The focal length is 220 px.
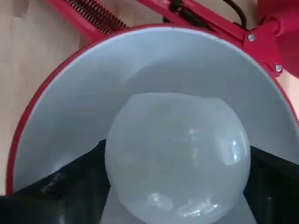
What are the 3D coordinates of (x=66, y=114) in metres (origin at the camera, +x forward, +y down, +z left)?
(0.101, 0.001, 0.038)

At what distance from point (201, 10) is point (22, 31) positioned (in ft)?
0.489

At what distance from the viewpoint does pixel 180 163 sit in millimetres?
79

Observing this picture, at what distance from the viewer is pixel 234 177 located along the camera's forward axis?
0.080m

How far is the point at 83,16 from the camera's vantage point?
0.160 metres

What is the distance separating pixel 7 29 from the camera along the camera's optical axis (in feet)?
0.584

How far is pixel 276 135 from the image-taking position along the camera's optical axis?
0.099m

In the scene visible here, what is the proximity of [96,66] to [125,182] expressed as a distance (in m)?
0.051

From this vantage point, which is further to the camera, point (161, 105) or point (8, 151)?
point (8, 151)

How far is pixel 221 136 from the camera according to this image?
0.079 metres

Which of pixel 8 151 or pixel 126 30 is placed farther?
pixel 8 151

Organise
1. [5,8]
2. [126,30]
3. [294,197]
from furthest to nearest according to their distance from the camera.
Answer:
1. [5,8]
2. [126,30]
3. [294,197]

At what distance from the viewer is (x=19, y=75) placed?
0.182 m

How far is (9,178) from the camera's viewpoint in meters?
0.084

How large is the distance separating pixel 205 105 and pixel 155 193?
0.123 feet

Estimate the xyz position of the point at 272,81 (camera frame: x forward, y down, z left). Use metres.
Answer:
(0.092, -0.013, -0.053)

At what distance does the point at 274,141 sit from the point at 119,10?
0.566 feet

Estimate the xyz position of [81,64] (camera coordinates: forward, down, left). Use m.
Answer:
(0.091, -0.020, 0.028)

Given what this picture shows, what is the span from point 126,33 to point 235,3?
0.206 m

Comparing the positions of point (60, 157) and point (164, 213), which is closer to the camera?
point (164, 213)

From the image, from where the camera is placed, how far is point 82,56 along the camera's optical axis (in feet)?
0.289

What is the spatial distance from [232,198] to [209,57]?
0.060 metres

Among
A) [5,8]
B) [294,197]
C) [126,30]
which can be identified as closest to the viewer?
[294,197]
